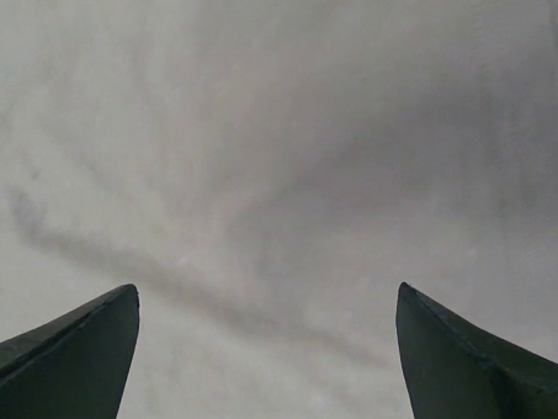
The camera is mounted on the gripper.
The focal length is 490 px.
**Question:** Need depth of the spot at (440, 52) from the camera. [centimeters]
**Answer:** 16.3 centimeters from the camera.

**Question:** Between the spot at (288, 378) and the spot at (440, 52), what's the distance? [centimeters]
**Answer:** Somewhere around 14.3 centimeters.

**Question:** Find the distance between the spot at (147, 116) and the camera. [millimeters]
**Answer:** Estimated at 183 millimeters.

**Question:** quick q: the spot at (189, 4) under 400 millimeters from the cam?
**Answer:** Yes.

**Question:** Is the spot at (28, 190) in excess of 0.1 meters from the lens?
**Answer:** Yes.

